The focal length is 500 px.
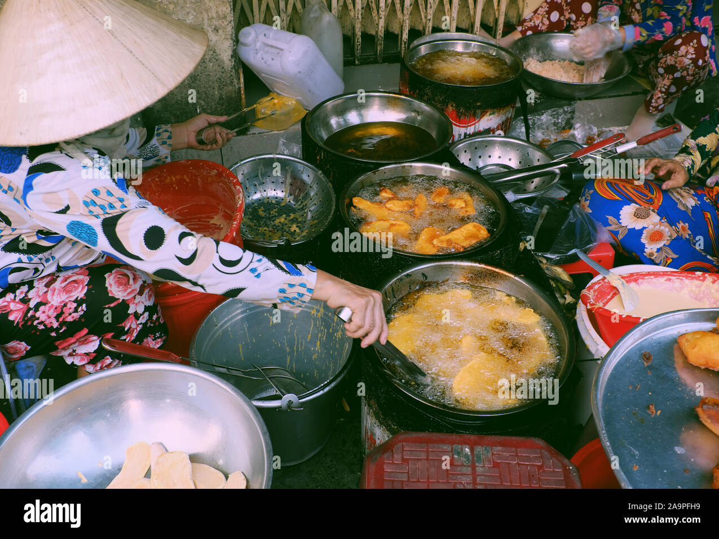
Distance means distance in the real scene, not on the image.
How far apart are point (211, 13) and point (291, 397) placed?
2501 mm

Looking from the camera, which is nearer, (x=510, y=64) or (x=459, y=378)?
(x=459, y=378)

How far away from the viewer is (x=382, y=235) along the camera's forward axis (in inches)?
84.9

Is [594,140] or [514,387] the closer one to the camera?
[514,387]

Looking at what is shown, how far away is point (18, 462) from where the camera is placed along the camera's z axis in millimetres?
1447

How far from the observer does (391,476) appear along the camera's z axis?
1292 mm

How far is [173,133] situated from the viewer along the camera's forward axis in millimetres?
2585

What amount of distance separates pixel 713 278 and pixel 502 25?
352 centimetres

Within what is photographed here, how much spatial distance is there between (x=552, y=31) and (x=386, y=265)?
3.22m

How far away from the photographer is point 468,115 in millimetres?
2964

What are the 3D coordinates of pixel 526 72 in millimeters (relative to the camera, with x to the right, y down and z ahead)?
(1226, -1443, 3650)

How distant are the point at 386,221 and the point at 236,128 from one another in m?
1.64

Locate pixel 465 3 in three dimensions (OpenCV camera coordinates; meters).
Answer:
(1.00, -2.51, 4.71)

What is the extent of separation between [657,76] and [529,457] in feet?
12.1

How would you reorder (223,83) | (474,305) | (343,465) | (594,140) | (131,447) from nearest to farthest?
(131,447) → (474,305) → (343,465) → (223,83) → (594,140)

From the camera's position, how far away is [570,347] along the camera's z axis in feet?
5.68

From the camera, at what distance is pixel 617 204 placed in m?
2.80

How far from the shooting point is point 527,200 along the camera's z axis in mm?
2886

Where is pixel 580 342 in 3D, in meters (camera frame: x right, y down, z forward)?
(0.93, 0.31, 2.09)

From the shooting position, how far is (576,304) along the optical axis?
2300 mm

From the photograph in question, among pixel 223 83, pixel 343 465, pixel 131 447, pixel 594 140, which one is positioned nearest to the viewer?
pixel 131 447

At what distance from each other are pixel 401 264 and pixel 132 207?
1.01 meters

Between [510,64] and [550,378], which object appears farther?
[510,64]
